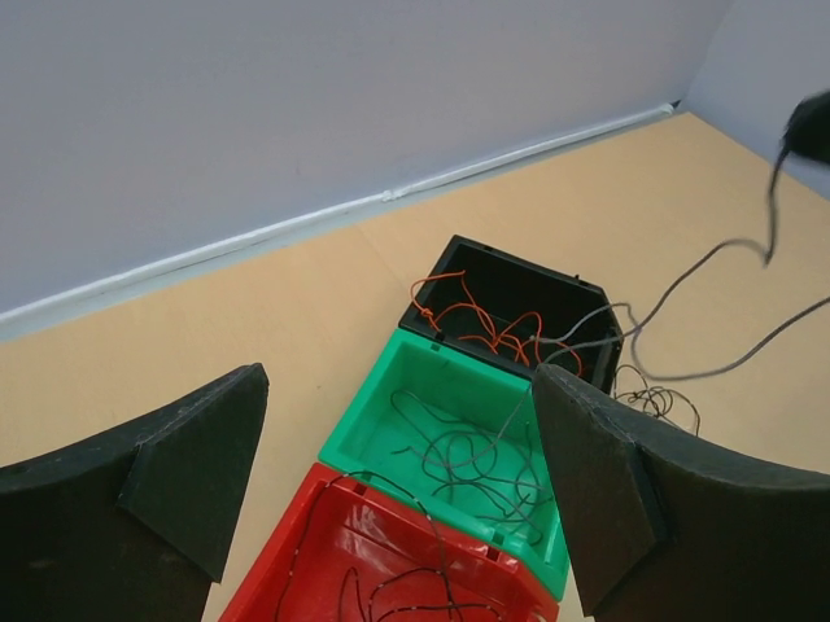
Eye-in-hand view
Q1. how much further does the gripper need to advance to be level with the green tray at [387, 428]
Give it in metres.
A1. 0.11

Q2. The black bin at [509, 285] sideways from the fingers: how far, in metres? Use signs: + is right.
A2. 0.09

Q3. Along the gripper's pointing direction, would the black bin at [509, 285] lie beyond a 0.096 m advance?
A3. Yes

Q4. Is the gap between the fingertips and the red rectangular bin at [361, 538] smaller than 0.5 m?
A4. Yes

Q5. sideways move needed to align with the green tray at [387, 428], in metres? Count right as positive.
A5. -0.02

